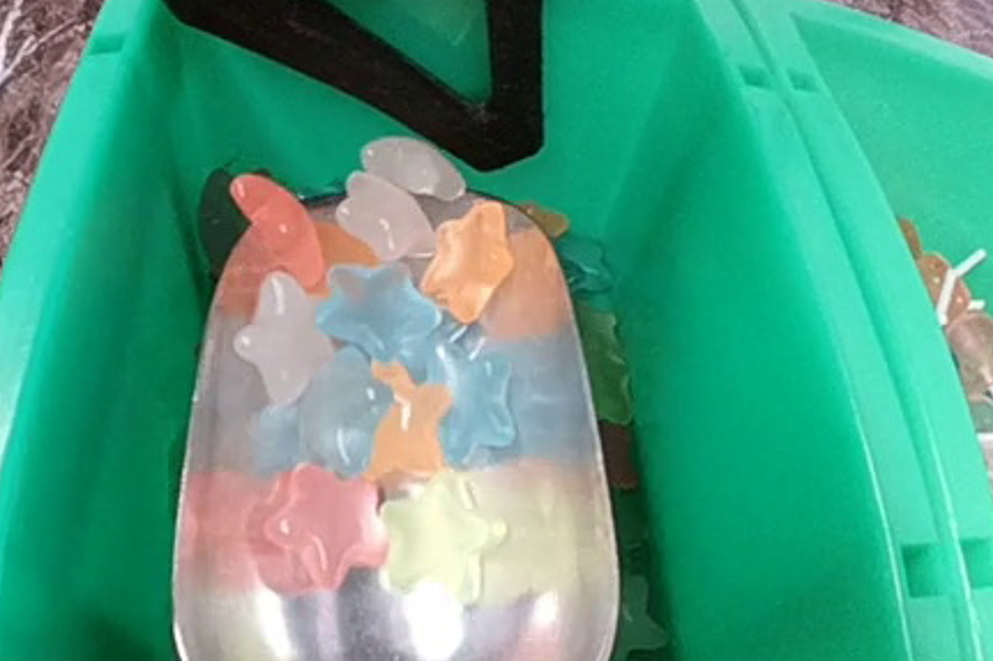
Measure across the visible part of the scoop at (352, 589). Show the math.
True span ≈ 5.6 cm
Endpoints: (176, 589), (616, 589)
Span in the image = 616 − 176 = 440 px
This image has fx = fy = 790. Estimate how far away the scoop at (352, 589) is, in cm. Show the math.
Depth = focal length × true span / span in the image = 790 × 5.6 / 440 = 10.1 cm
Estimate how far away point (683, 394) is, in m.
0.14
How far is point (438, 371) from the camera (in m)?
0.11
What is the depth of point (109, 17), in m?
0.12
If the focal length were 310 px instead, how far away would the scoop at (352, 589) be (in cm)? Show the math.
Depth = focal length × true span / span in the image = 310 × 5.6 / 440 = 3.9 cm
